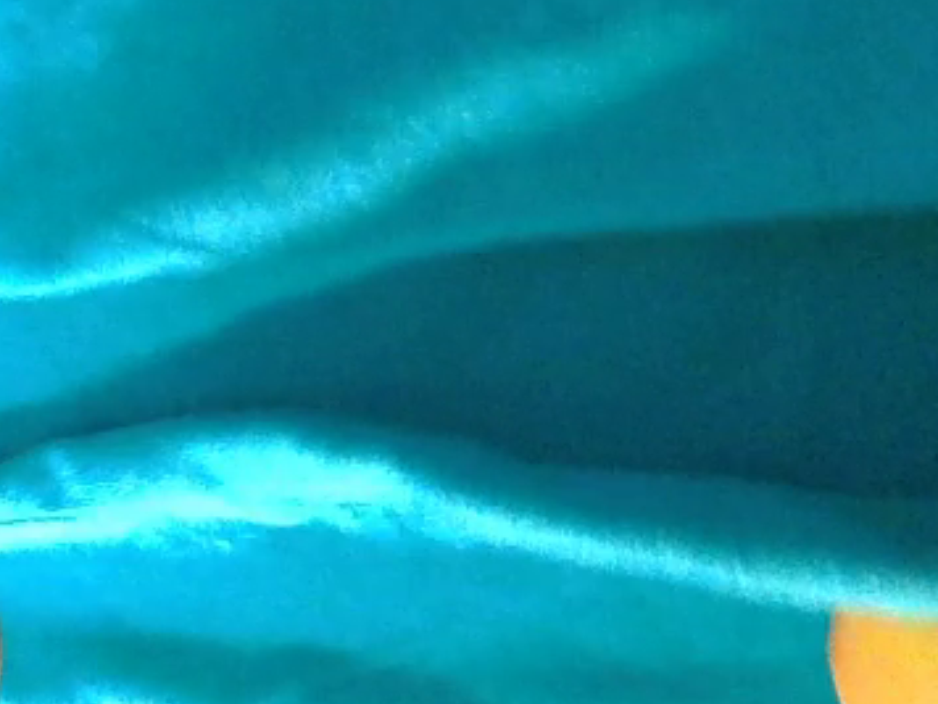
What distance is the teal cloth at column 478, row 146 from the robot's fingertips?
0.042 m
